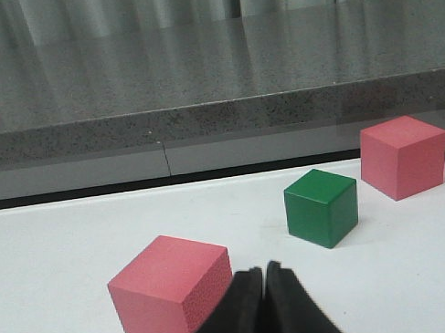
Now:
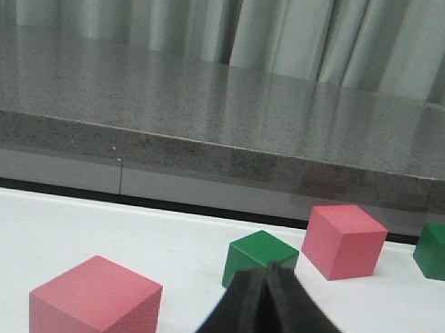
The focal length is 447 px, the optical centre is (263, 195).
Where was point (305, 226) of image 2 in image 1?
[359, 154]
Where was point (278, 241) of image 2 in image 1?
[332, 175]
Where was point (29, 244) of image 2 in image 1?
[102, 243]
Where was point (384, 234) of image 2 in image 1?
[444, 137]
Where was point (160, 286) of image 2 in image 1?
[224, 248]
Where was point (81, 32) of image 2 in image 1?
[94, 33]
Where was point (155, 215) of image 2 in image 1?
[209, 185]
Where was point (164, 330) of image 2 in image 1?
hidden
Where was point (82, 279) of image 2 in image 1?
[151, 261]
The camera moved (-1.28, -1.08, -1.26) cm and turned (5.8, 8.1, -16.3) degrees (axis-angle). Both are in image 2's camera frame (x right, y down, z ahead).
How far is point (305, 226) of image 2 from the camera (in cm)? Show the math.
Match in image 1: (359, 154)
Lens distortion: small
With the camera's turn undone = (359, 154) rotated by (-5.8, -8.1, 16.3) degrees = (296, 218)
Shift in x = 296 - 305 = -9 px, too small to triangulate
Depth ≈ 58.2 cm
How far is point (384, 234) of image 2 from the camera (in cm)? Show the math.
Match in image 1: (444, 137)
Lens distortion: small
With the camera's turn undone = (444, 137) rotated by (-5.8, -8.1, 16.3) degrees = (377, 225)
Shift in y = 225 - 234 = -9 px, too small to triangulate
Depth ≈ 47.7 cm
